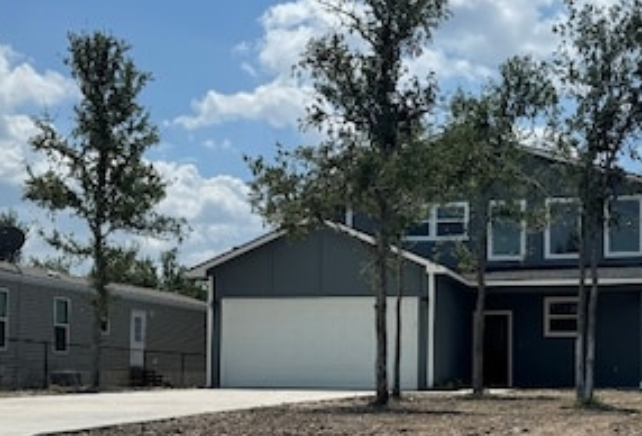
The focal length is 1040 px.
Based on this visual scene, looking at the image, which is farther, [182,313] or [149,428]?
[182,313]

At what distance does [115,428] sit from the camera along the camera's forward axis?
1062 cm

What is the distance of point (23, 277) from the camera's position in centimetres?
2778

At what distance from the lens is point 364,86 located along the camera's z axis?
49.9 feet

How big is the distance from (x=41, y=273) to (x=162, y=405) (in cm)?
1580

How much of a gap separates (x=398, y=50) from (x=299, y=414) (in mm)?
5746

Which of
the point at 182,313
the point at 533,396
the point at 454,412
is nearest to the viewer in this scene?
the point at 454,412

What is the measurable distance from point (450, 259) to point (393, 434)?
615 inches

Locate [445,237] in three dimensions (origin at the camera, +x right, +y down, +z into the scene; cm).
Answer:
(303, 46, 2522)

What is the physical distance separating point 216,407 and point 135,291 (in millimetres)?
19641

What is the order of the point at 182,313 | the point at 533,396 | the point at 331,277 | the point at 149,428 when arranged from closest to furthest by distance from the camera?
the point at 149,428
the point at 533,396
the point at 331,277
the point at 182,313

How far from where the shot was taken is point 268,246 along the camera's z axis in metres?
23.8

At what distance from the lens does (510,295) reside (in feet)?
81.8

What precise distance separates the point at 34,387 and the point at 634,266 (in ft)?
47.2

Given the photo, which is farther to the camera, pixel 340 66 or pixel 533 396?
pixel 533 396

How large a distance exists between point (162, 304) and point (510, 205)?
1724cm

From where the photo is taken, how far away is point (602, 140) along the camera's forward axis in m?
15.9

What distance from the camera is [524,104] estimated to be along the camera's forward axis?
19.4 metres

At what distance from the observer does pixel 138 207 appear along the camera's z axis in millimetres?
22742

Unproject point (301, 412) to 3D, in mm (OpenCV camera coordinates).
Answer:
(-227, 2366, 12697)

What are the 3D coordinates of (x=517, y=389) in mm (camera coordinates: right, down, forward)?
(4277, 3742, 22300)

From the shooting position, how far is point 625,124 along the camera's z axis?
51.9 ft

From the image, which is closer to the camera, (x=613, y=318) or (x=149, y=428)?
(x=149, y=428)
